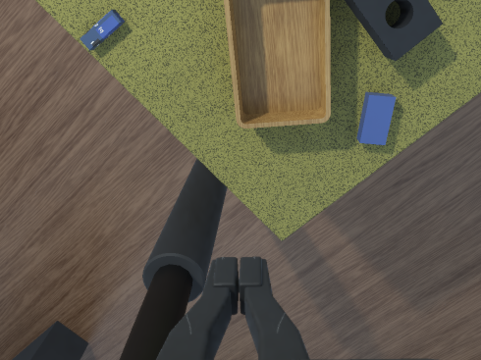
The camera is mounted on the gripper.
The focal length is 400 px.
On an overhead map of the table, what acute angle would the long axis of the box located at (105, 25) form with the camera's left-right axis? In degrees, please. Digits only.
37

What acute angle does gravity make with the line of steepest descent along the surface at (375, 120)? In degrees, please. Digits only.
90

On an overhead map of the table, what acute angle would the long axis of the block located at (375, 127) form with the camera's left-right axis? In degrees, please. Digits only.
86

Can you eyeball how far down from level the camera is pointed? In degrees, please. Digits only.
66

